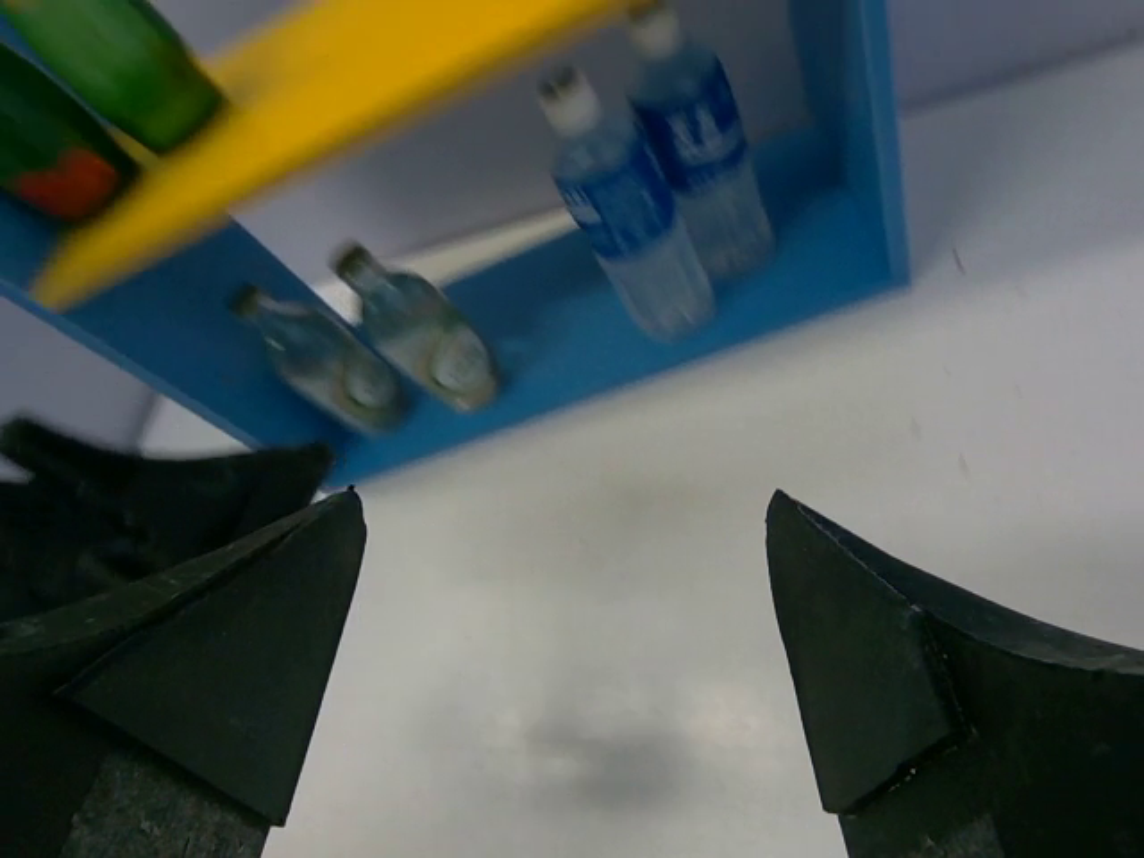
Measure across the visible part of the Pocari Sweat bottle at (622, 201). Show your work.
Real size ~ 5.9 cm
Opposite edges: (579, 223), (664, 180)
Apparent size = sqrt((664 - 579)**2 + (223 - 180)**2) = 95 px
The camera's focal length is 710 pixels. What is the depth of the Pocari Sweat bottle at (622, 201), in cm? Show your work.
Distance = focal length * real size / apparent size = 710 * 5.9 / 95 = 44.1 cm
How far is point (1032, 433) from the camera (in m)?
0.408
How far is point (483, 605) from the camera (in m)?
0.506
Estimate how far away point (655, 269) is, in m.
0.477
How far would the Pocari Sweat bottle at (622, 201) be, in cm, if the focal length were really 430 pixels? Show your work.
Distance = focal length * real size / apparent size = 430 * 5.9 / 95 = 26.7 cm
